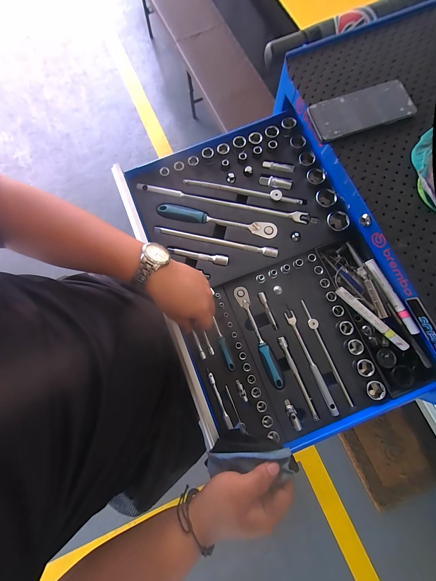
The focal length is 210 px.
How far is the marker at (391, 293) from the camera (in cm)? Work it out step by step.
Edge pixels: (368, 260), (417, 334)
True span parallel to the image plane ≈ 15.6 cm
Span in pixels = √((417 - 368)² + (334 - 260)²) = 89 px
Distance from the camera = focal length · true span / span in pixels = 210 · 15.6 / 89 = 36.8 cm
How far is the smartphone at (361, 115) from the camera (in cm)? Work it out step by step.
Edge pixels: (313, 126), (410, 97)
True span parallel to the image plane ≈ 17.1 cm
Span in pixels = √((410 - 313)² + (126 - 97)²) = 101 px
Distance from the camera = focal length · true span / span in pixels = 210 · 17.1 / 101 = 35.6 cm
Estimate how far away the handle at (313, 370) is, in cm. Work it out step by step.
Edge pixels: (287, 311), (336, 417)
True span parallel to the image plane ≈ 20.5 cm
Span in pixels = √((336 - 287)² + (417 - 311)²) = 117 px
Distance from the camera = focal length · true span / span in pixels = 210 · 20.5 / 117 = 36.8 cm
